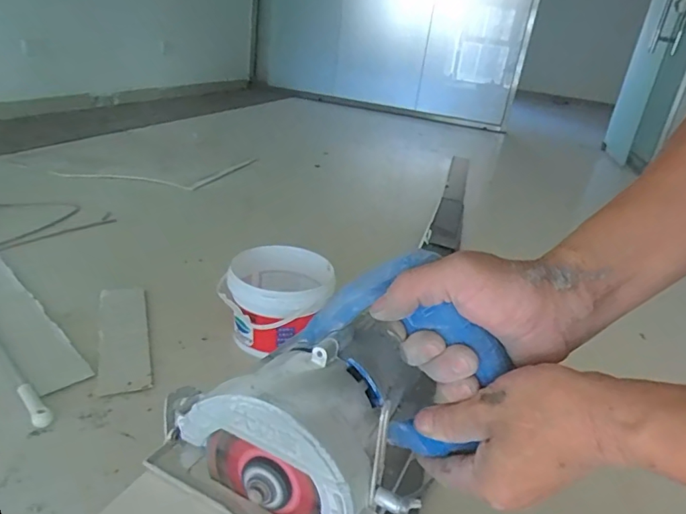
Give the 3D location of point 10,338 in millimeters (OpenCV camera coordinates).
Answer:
(-690, 169, 1028)

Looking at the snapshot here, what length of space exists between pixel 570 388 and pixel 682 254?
0.116 metres

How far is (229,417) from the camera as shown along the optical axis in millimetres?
297

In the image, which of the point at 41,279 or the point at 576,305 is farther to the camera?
the point at 41,279

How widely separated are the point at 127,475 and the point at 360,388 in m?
0.603

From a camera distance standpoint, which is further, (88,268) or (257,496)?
(88,268)

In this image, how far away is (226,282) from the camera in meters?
1.055

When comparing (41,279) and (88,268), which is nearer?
(41,279)

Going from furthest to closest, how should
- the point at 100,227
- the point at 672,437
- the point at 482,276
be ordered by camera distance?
the point at 100,227 > the point at 482,276 > the point at 672,437

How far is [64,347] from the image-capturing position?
106.4cm

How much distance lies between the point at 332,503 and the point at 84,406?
76.3 cm

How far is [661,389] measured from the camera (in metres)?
0.238

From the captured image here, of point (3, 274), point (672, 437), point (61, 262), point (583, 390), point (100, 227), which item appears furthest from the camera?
point (100, 227)

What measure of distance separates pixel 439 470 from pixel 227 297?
0.796 meters

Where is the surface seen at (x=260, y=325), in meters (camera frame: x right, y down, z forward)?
(-0.165, 0.138, 0.997)

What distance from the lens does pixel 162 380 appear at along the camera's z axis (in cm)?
95.7

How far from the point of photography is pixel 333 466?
0.273 meters

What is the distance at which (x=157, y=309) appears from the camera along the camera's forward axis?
3.776 ft

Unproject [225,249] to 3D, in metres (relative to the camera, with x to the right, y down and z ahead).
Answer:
(-0.440, -0.026, 1.849)

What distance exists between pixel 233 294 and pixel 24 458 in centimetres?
44.1

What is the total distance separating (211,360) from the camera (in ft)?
3.392

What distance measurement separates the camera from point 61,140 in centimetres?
237.1

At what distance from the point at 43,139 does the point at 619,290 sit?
2.602 metres
